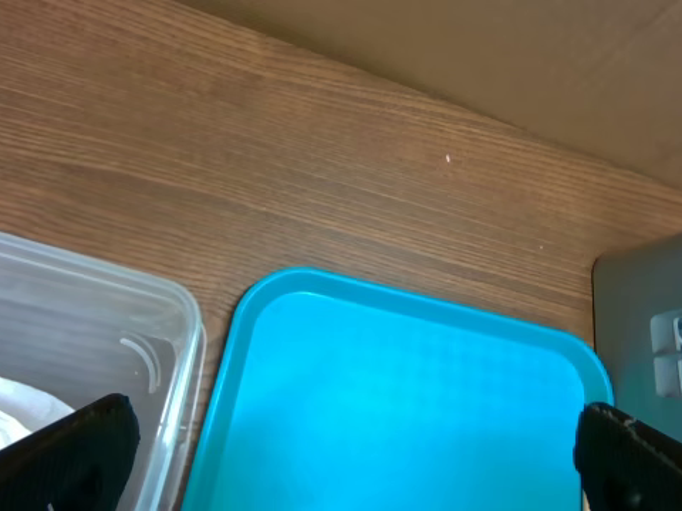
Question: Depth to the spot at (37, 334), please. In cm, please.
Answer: Approx. 28 cm.

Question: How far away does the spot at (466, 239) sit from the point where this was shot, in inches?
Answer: Approx. 15 in.

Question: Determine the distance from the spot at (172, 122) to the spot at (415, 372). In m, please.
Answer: Approx. 0.26 m.

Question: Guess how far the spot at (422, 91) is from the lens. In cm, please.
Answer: Approx. 43 cm.

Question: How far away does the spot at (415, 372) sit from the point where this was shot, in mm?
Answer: Approx. 339 mm.

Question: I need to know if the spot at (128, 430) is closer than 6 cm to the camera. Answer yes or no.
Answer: No.

